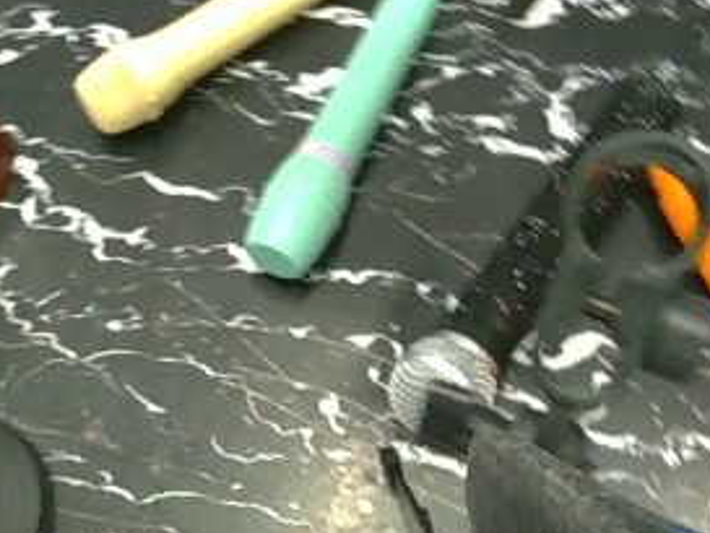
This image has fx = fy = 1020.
<question>Looking at this photo, what's the depth of the spot at (693,48)?
(A) 48.1 inches
(B) 25.0 inches</question>
<answer>B</answer>
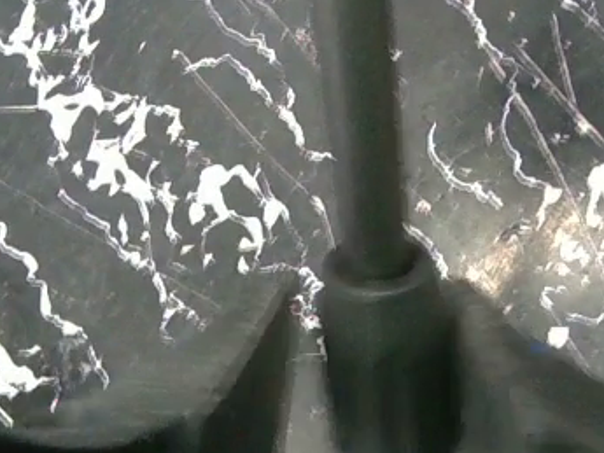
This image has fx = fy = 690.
<question>Looking at this photo, what's the depth of the spot at (513,406)?
(A) 0.4 inches
(B) 0.8 inches
(C) 1.6 inches
(D) 3.1 inches</question>
<answer>D</answer>
